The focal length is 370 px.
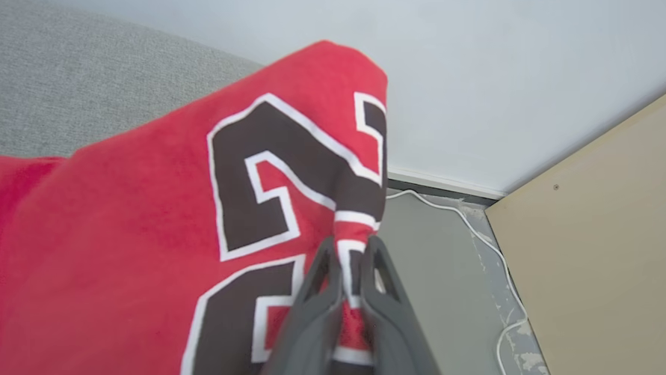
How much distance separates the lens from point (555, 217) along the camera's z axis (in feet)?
2.72

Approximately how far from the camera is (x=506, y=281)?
2.917 ft

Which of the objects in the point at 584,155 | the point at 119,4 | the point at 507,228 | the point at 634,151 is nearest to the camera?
the point at 119,4

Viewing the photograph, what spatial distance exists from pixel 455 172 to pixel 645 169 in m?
0.38

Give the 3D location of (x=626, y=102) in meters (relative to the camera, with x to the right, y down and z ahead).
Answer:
(0.604, -0.178, 0.706)

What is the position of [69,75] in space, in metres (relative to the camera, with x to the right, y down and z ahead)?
(-0.171, -0.072, 0.251)

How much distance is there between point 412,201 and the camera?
88.6cm

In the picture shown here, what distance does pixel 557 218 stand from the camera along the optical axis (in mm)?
822

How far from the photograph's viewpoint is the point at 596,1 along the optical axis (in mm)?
504

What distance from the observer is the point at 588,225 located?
760 millimetres

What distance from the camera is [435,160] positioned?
0.79 meters

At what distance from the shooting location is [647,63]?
2.018 ft

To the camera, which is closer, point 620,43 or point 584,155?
point 620,43

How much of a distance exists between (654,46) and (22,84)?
84.1cm

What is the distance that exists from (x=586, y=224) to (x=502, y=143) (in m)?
0.27

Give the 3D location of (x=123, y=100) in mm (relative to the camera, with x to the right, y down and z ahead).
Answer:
(-141, -59, 261)

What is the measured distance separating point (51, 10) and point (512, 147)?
2.589ft

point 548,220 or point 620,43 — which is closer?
point 620,43

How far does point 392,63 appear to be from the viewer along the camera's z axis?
0.55 meters

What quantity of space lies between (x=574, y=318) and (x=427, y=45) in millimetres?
680

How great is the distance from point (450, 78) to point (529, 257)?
54.6cm

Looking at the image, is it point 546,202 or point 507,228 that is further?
point 507,228

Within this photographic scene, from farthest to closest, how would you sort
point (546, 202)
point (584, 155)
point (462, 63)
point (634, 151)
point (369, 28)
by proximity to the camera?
1. point (546, 202)
2. point (584, 155)
3. point (634, 151)
4. point (462, 63)
5. point (369, 28)
